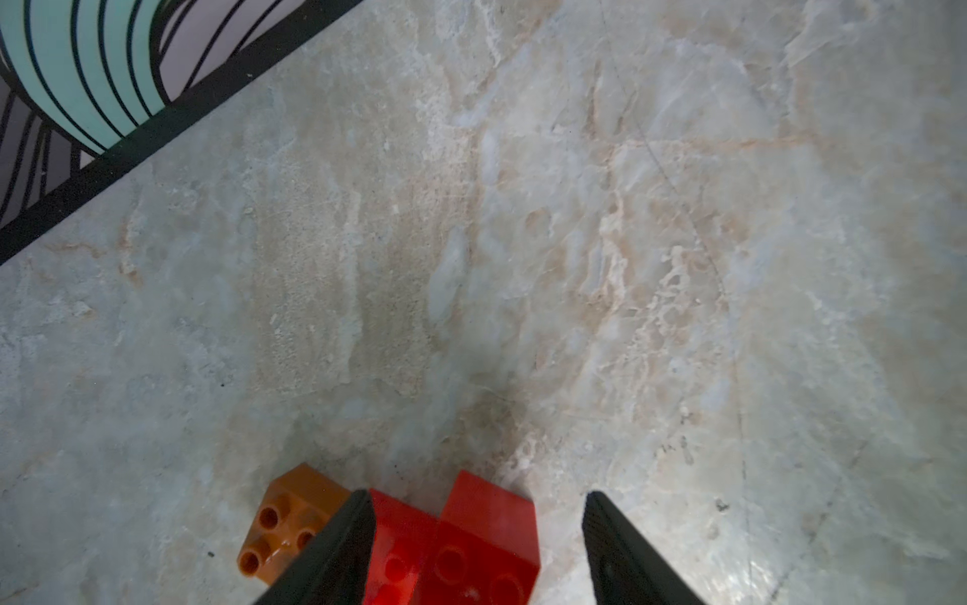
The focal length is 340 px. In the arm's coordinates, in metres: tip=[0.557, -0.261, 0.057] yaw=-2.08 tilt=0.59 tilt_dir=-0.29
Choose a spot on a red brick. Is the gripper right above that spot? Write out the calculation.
Red brick: pixel (470, 555)
Going straight down, the gripper lands at: (492, 453)
Offset right in the picture: about -0.003 m
Offset up in the picture: about -0.017 m
Picture right, in the arm's axes = (cos(yaw), sin(yaw)) = (cos(-2.08), sin(-2.08)) = (-0.487, -0.873)
Picture up, in the arm's axes = (-sin(yaw), cos(yaw)) = (0.873, -0.487)
Move = offset right * picture right + offset up * picture up = -0.003 * (-0.487, -0.873) + (-0.017) * (0.873, -0.487) = (-0.013, 0.011) m
Target = tip + move = (0.557, -0.261) + (-0.013, 0.011) = (0.544, -0.250) m
Distance to move = sqrt((-0.013)^2 + 0.011^2) = 0.017 m
Lined up (within 0.02 m)? 0.017 < 0.02, so yes
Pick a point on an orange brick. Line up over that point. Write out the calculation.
Orange brick: pixel (282, 523)
Going straight down, the gripper lands at: (492, 453)
Offset right in the picture: about -0.076 m
Offset up in the picture: about -0.020 m
Picture right, in the arm's axes = (cos(yaw), sin(yaw)) = (cos(-2.08), sin(-2.08)) = (-0.487, -0.873)
Picture up, in the arm's axes = (-sin(yaw), cos(yaw)) = (0.873, -0.487)
Move = offset right * picture right + offset up * picture up = -0.076 * (-0.487, -0.873) + (-0.020) * (0.873, -0.487) = (0.020, 0.076) m
Target = tip + move = (0.557, -0.261) + (0.020, 0.076) = (0.577, -0.185) m
Distance to move = sqrt(0.020^2 + 0.076^2) = 0.079 m
Lined up already (within 0.02 m)? 0.079 >= 0.02, so no
